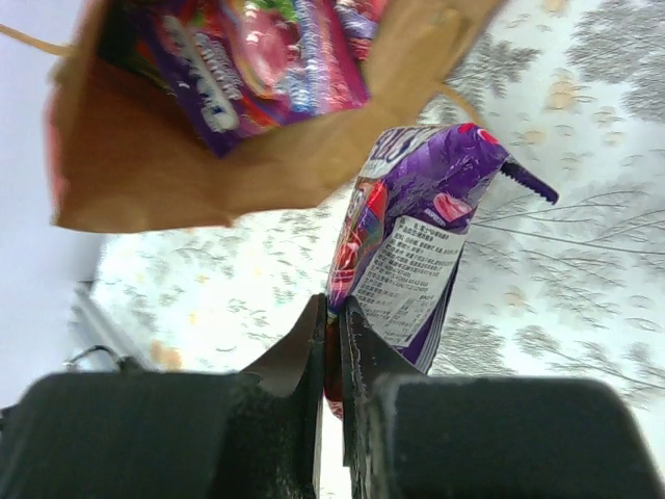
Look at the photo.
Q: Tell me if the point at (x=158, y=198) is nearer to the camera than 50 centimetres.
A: Yes
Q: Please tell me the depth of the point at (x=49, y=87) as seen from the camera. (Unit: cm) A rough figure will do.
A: Approx. 54 centimetres
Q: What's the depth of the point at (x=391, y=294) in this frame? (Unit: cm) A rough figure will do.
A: Approx. 15 centimetres
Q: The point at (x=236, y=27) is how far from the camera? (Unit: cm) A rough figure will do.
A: Approx. 30 centimetres
